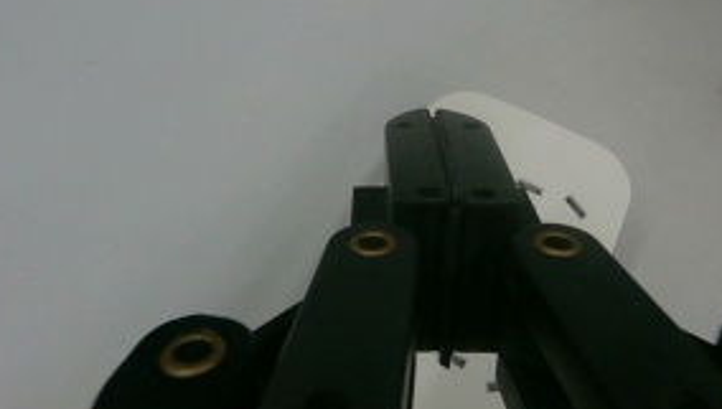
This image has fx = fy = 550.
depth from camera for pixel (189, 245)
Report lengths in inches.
7.5 in
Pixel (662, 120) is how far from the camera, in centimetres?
20.6 cm
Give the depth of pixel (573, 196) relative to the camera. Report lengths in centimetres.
16.1 cm
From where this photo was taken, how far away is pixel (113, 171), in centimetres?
20.4 cm
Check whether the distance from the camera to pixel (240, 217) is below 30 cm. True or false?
true
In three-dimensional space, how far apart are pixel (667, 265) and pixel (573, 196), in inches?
2.1 in
